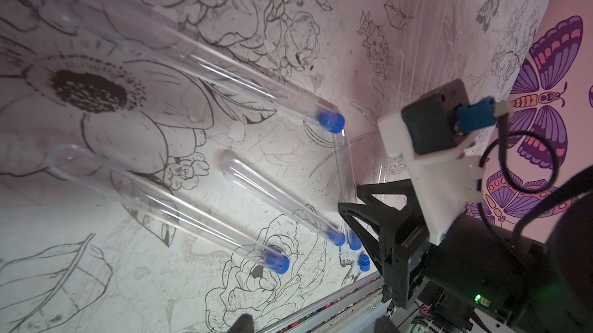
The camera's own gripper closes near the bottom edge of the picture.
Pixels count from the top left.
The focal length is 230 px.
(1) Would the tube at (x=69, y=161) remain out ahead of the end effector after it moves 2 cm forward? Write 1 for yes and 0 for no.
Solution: 1
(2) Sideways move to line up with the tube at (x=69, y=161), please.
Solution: Maybe 10.7 cm left.
